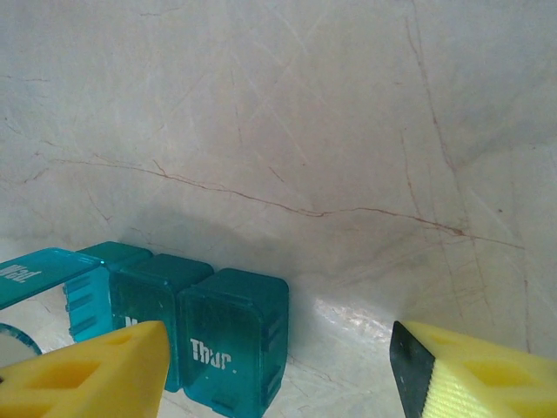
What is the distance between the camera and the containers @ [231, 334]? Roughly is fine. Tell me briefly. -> Along the camera's viewing axis, the containers @ [231, 334] is 9 cm out.
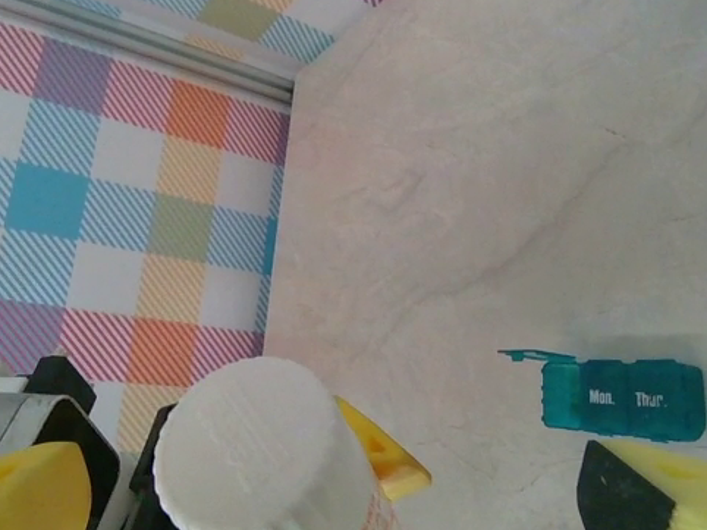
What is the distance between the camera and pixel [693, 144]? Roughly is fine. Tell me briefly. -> Along the camera's viewing axis, pixel [693, 144] is 33 cm out.
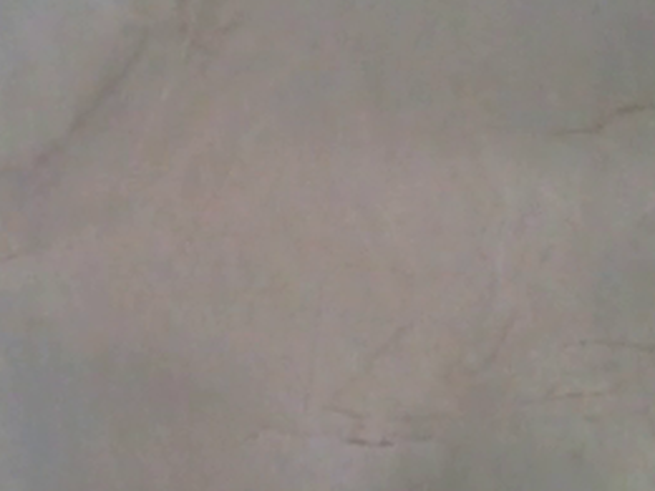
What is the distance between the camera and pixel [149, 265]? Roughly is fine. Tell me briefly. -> Along the camera's viewing axis, pixel [149, 265] is 18 cm out.
